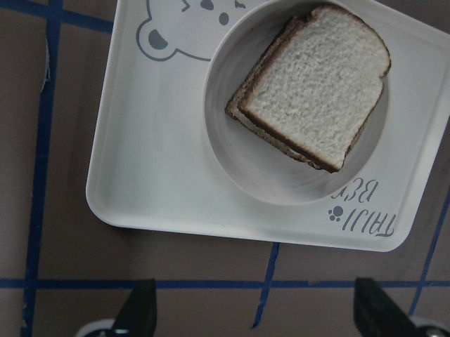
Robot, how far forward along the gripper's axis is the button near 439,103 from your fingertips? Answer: The camera can't see the button from here.
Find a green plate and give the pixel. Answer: I can't see the green plate here.
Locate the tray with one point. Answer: 140,175
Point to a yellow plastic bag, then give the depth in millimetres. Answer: No yellow plastic bag in view, so I can't say.
